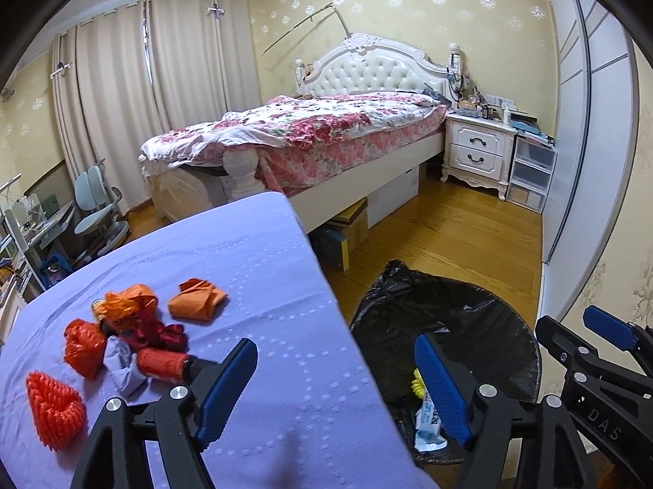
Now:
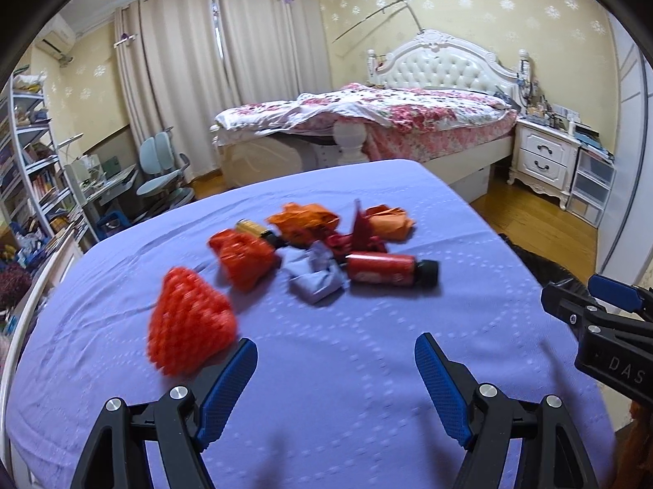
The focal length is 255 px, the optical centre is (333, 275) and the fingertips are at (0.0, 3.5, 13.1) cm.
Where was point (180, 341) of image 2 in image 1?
[45, 430]
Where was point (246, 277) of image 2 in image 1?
[86, 370]
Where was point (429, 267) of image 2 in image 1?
[195, 369]
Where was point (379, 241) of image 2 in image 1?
[179, 328]
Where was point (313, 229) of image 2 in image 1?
[128, 317]
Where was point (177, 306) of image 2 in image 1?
[34, 406]
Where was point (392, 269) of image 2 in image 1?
[166, 373]
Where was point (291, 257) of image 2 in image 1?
[108, 352]
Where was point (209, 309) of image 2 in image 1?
[51, 408]
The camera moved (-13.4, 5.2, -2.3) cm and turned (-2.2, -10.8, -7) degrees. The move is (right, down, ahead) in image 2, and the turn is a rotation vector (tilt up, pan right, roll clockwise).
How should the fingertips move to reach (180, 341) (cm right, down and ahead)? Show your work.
In image 1: (45, 430)
Lens distortion: too large to triangulate
Depth by eye: about 13.4 cm
Right of the camera: about -9.5 cm
Down from the camera: about 4.1 cm
From the fingertips = (right, down, depth) - fingertips = (-9.5, 4.1, 13.4) - (0.0, 3.5, 13.1) = (-9.5, 0.6, 0.3) cm
Between the fingers? no
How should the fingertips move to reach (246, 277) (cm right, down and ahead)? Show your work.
In image 1: (86, 370)
Lens distortion: too large to triangulate
Depth by eye: about 20.1 cm
Right of the camera: about -7.2 cm
Down from the camera: about 0.2 cm
From the fingertips = (right, down, depth) - fingertips = (-7.2, 0.2, 20.1) - (0.0, 3.5, 13.1) = (-7.2, -3.3, 7.0) cm
Between the fingers? no
